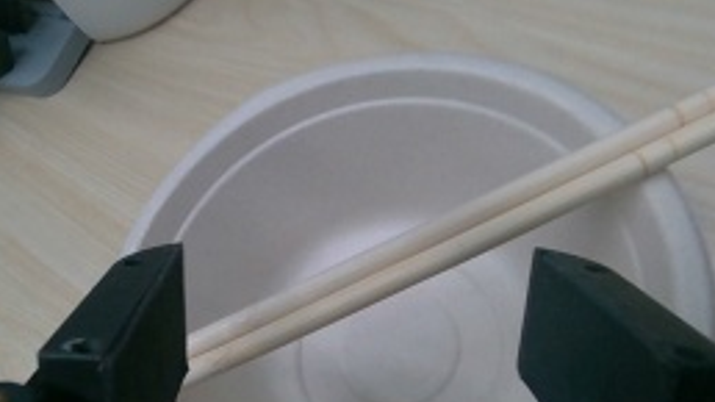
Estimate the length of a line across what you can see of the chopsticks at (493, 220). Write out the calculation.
Physical size ≈ 1.0 cm
Endpoints: (483, 197), (504, 242)
Size in the image = √((504 − 483)² + (242 − 197)²) = 50 px
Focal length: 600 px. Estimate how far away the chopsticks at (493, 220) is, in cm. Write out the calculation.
Depth = focal length × physical size / size in the image = 600 × 1.0 / 50 = 12.0 cm
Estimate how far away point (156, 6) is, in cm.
27.0
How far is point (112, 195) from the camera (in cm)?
23.6
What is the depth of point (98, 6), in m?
0.26
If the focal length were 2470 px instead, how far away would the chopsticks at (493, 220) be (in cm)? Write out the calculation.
Depth = focal length × physical size / size in the image = 2470 × 1.0 / 50 = 49.4 cm
